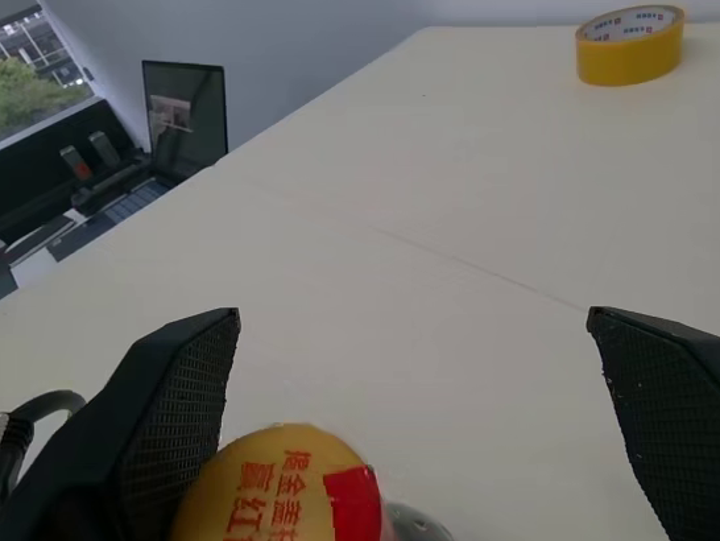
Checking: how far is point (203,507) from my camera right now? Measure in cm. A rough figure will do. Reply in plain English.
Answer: About 7 cm.
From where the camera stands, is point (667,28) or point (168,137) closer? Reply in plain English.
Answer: Pretty sure it's point (667,28).
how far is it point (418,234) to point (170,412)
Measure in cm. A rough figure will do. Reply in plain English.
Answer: About 33 cm.
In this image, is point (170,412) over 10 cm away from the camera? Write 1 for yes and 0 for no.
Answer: 0
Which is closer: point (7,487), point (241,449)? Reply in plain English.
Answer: That would be point (241,449).
